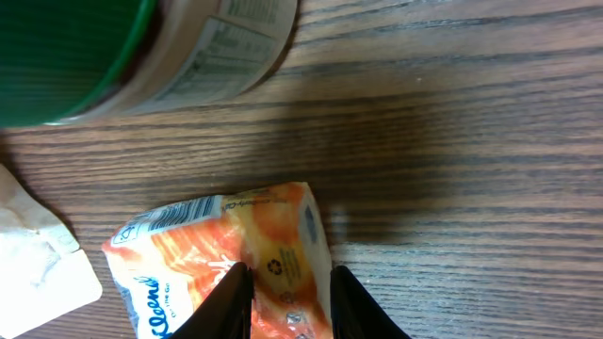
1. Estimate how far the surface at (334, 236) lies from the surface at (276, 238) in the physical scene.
3.2 centimeters
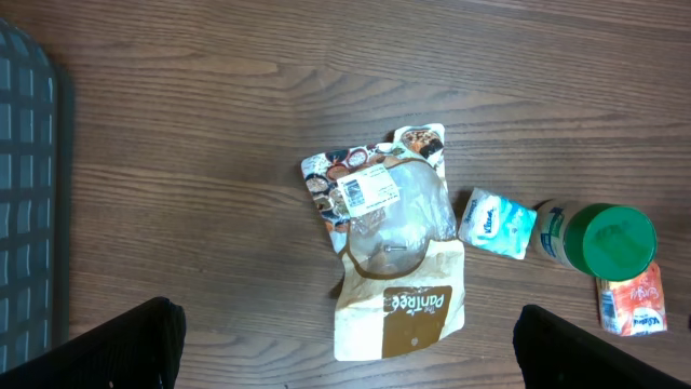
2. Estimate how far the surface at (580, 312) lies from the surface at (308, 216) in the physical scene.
31.9 centimeters
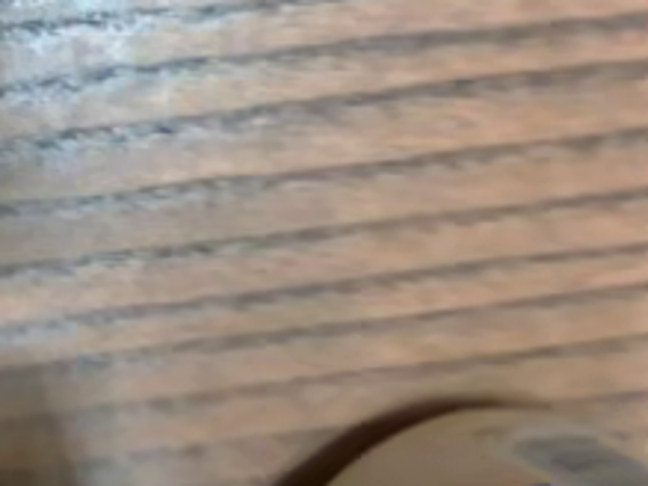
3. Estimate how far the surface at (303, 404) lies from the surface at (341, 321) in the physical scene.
1.2 centimeters
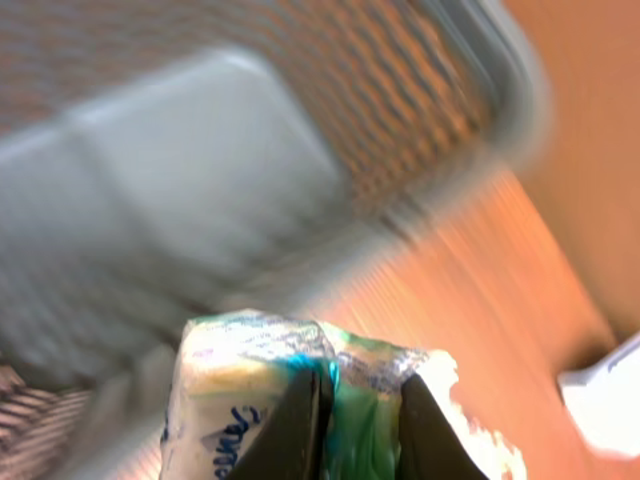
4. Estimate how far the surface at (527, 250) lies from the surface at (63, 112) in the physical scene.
58.7 centimeters
